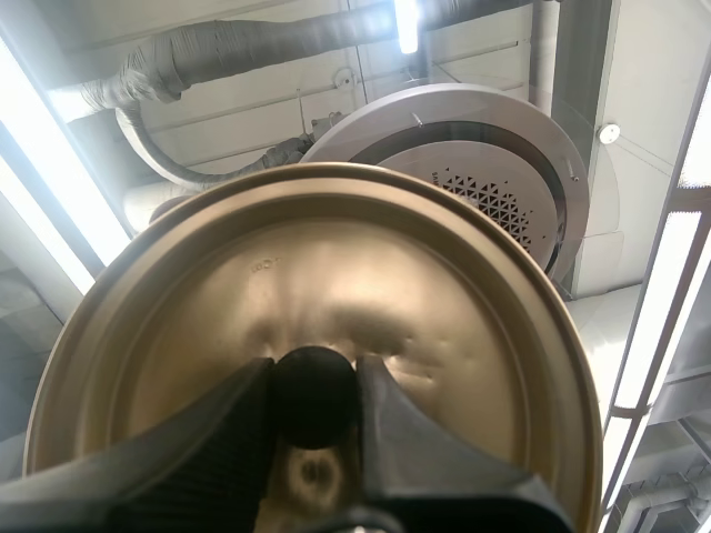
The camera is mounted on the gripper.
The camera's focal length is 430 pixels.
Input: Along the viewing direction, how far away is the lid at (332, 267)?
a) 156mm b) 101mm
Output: a
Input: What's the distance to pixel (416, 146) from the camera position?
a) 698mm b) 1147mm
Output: b
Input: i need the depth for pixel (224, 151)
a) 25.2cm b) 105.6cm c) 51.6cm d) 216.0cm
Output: d
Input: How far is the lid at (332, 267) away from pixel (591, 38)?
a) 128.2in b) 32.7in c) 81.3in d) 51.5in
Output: c
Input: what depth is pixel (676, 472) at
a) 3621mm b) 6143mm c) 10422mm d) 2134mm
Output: a
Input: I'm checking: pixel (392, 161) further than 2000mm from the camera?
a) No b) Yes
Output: a
